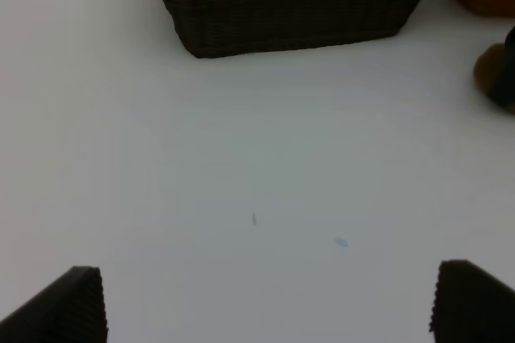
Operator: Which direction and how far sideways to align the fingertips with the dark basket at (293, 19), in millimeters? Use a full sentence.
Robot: Centering the tool tip on the dark basket at (293, 19) calls for a sideways translation of 37 mm right.
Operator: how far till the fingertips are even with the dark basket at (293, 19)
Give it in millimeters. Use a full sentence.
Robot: The gripper's remaining advance to be level with the dark basket at (293, 19) is 422 mm.
